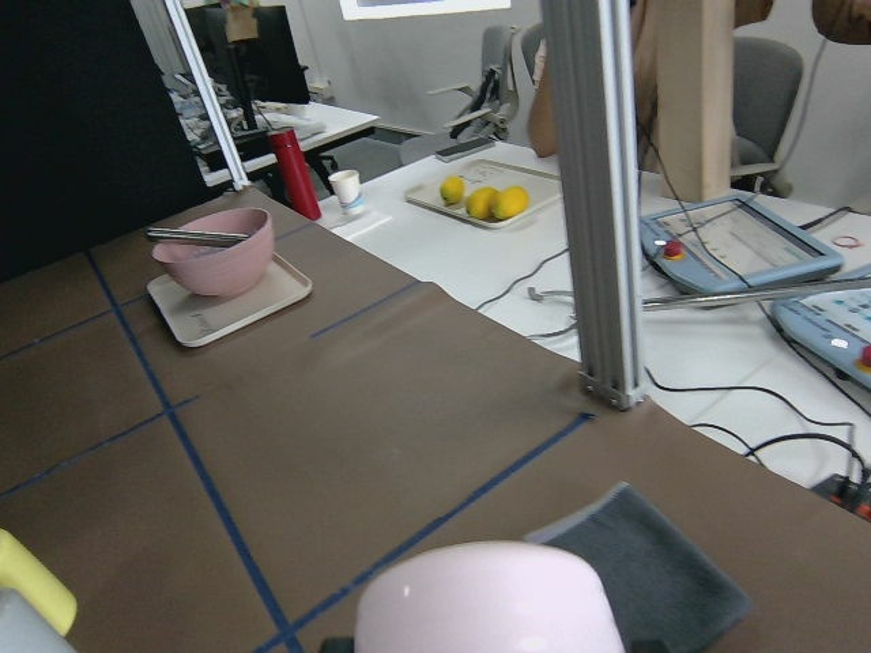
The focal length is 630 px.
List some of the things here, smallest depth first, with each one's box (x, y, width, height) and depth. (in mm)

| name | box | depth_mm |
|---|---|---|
| pink bowl | [354, 540, 271, 113] | 121 |
| gray cloth | [525, 483, 226, 170] | 460 |
| pink bowl | [152, 208, 123, 87] | 970 |
| beige tray | [147, 254, 166, 93] | 998 |
| yellow lemon | [493, 185, 36, 35] | 1302 |
| yellow lemon | [465, 186, 33, 33] | 1332 |
| beige tray | [406, 159, 156, 70] | 1373 |
| yellow lemon | [440, 175, 25, 30] | 1433 |
| red bottle | [268, 129, 53, 91] | 1460 |
| white paper cup | [328, 170, 35, 45] | 1506 |
| smartphone | [434, 137, 61, 25] | 1781 |

